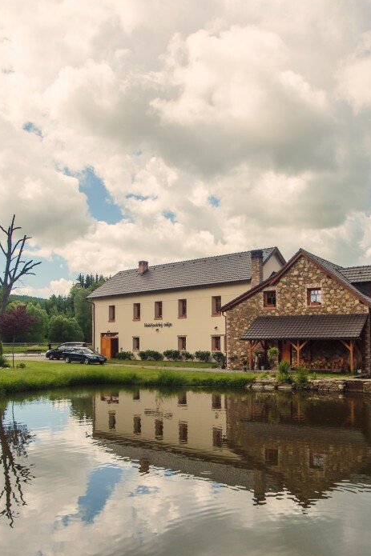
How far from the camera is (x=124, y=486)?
912 centimetres

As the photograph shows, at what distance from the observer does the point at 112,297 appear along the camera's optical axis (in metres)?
43.6

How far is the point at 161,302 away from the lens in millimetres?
39877

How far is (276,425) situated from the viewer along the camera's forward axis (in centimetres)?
1538

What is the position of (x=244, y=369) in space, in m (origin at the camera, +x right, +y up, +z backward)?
(4.00, -6.36, -31.51)

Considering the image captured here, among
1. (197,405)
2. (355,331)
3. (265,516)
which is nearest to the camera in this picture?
(265,516)

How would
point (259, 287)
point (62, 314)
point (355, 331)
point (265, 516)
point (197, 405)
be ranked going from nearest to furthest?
point (265, 516) < point (197, 405) < point (355, 331) < point (259, 287) < point (62, 314)

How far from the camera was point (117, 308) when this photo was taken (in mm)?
43381

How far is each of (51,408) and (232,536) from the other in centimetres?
1432

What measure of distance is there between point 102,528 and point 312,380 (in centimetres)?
1910

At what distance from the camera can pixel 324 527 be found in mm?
6967

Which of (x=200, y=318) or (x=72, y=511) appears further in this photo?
(x=200, y=318)

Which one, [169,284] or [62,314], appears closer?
[169,284]

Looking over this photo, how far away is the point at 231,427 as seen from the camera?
15057 millimetres

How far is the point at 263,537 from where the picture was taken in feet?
21.9

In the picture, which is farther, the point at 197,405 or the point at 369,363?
the point at 369,363

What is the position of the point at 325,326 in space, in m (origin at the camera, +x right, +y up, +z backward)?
(8.21, -3.04, -27.53)

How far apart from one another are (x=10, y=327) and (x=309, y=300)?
96.3 feet

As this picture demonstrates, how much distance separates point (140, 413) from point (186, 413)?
178 centimetres

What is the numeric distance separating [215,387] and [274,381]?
338cm

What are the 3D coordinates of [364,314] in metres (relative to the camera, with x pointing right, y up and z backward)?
(10.36, -2.30, -27.19)

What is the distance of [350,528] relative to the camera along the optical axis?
6.93m

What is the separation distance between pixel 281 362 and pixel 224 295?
11.0 metres
